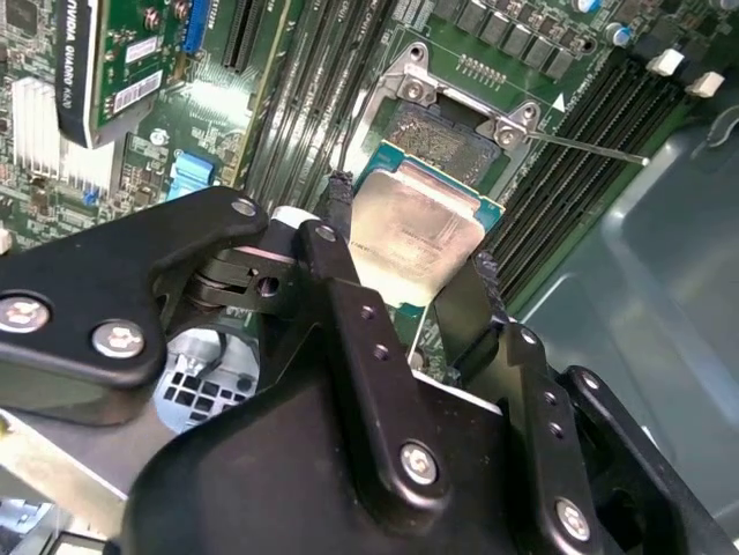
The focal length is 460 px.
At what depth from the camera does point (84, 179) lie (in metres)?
0.223

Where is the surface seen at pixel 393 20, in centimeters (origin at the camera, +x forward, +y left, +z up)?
(18.1, -1.0, 10.1)

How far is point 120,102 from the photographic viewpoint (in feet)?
0.486

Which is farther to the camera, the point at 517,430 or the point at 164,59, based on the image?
the point at 164,59

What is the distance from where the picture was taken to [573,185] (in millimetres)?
214

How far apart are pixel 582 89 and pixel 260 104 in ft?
0.444

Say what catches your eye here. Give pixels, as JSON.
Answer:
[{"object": "thin lever", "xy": [590, 148]}]

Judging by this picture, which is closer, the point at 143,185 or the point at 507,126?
the point at 507,126

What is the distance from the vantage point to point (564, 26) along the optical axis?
0.588 ft

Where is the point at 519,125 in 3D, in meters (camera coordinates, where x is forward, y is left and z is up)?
(0.199, -0.066, 0.065)

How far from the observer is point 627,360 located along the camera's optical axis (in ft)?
0.604

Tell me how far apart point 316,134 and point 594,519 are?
0.181 metres

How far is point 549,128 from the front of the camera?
204 millimetres

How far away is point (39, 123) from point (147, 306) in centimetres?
19.3

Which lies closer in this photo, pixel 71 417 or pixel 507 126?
pixel 71 417

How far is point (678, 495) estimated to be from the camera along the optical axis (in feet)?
0.284

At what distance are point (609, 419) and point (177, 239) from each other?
99mm

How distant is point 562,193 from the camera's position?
0.719 feet
